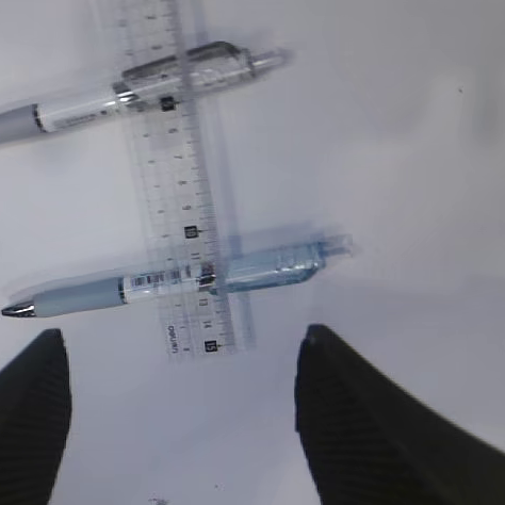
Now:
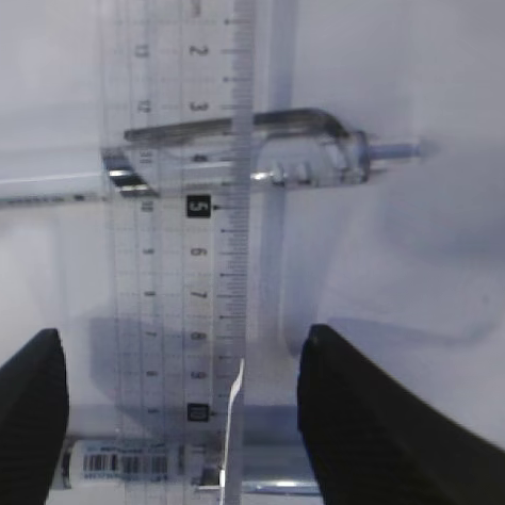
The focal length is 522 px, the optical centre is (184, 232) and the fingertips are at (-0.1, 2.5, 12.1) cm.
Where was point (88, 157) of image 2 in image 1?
[105, 89]
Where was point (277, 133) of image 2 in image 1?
[201, 56]
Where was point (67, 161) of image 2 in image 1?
[94, 92]
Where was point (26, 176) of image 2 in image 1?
[74, 104]
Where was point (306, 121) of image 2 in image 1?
[215, 48]
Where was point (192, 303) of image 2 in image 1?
[174, 162]
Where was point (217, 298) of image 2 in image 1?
[188, 157]
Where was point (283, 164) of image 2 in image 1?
[208, 73]
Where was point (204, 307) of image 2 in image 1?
[181, 164]
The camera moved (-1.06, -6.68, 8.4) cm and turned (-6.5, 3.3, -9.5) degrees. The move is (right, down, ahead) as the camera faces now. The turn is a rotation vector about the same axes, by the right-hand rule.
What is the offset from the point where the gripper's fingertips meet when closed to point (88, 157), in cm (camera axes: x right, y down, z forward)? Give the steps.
In image 1: (105, 89)
Lens distortion: small
Corrected for the turn = (105, 89) rotated by (6.5, -3.3, 9.5) degrees = (101, 7)
Parallax in y = 7 - 157 = -150 px
Pixels from centre = 7 - 232 = -225 px
Depth = (focal length · move down - pixels from centre · move ahead) / parallax = (522 · (-6.68) - (-225) · 8.4) / (-150) = (-3486.96 - (-1890)) / (-150) = -1596.96 / (-150) = 10.6 cm
Right of the camera = (x - centre x) · depth / focal length = (88 - 184) · 10.6 / 522 = -1.9 cm
Down from the camera = (y - centre y) · depth / focal length = (157 - 232) · 10.6 / 522 = -1.5 cm
From the fingertips = (right, down, depth) - fingertips = (-1.9, -1.5, 10.6) - (-0.1, 2.5, 12.1) = (-1.8, -4.0, -1.5) cm
Would closing now pinch that exact spot? no
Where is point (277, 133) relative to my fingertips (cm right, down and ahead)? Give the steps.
In image 1: (201, 56)
Lens distortion: small
Corrected for the turn = (201, 56) rotated by (6.5, -3.3, 9.5) degrees = (206, -9)
Parallax in y = -9 - 133 = -142 px
Pixels from centre = -9 - 232 = -241 px
Depth = (focal length · move down - pixels from centre · move ahead) / parallax = (522 · (-6.68) - (-241) · 8.4) / (-142) = (-3486.96 - (-2024.4)) / (-142) = -1462.56 / (-142) = 10.3 cm
Right of the camera = (x - centre x) · depth / focal length = (277 - 184) · 10.3 / 522 = 1.8 cm
Down from the camera = (y - centre y) · depth / focal length = (133 - 232) · 10.3 / 522 = -2.0 cm
From the fingertips = (right, down, depth) - fingertips = (1.8, -2.0, 10.3) - (-0.1, 2.5, 12.1) = (1.9, -4.5, -1.8) cm
Would closing now pinch that exact spot? no
